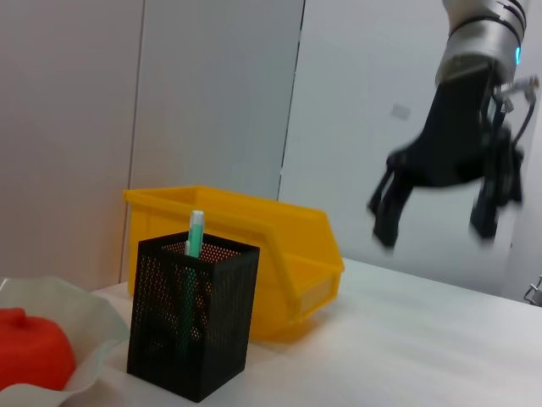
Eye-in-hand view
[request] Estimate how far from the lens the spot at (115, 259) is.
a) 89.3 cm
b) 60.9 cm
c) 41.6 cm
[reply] b
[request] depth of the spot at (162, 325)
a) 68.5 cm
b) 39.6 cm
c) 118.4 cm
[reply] b
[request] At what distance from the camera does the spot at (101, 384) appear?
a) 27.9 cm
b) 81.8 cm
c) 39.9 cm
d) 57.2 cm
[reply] c
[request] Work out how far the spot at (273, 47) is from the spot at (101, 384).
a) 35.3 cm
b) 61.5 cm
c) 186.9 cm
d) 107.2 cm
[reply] b
